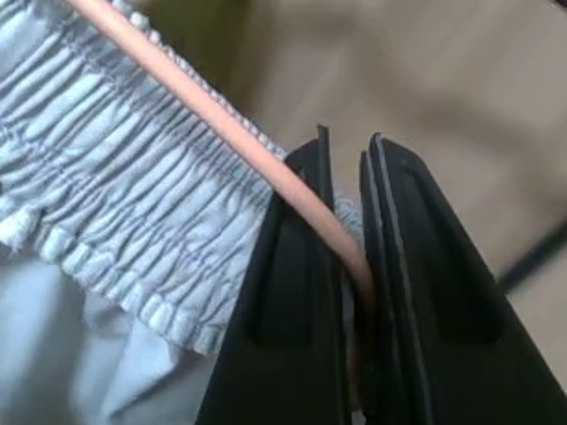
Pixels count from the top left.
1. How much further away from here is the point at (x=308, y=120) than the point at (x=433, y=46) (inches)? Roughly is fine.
Roughly 4 in
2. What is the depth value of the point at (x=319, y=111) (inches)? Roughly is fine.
Roughly 29 in
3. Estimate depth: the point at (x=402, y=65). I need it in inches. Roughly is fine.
Roughly 26 in
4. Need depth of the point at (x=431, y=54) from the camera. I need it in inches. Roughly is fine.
Roughly 25 in
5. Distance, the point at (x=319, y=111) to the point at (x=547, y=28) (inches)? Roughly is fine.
Roughly 11 in
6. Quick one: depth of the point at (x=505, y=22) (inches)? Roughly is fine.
Roughly 24 in
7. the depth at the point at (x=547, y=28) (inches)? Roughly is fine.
Roughly 24 in
